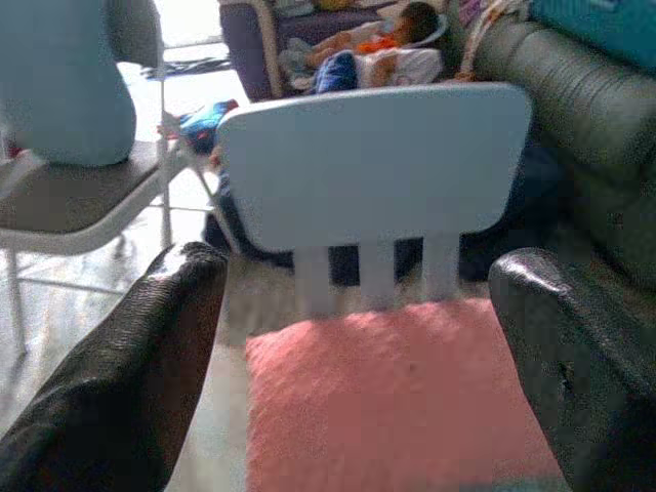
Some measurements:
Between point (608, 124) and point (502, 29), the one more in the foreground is point (608, 124).
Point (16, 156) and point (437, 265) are 84.3cm apart.
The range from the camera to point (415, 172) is 47.7cm.
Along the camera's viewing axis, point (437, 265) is 55.2cm out.
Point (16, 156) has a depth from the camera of 83.2cm.
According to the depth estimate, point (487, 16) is 124.4cm from the camera.
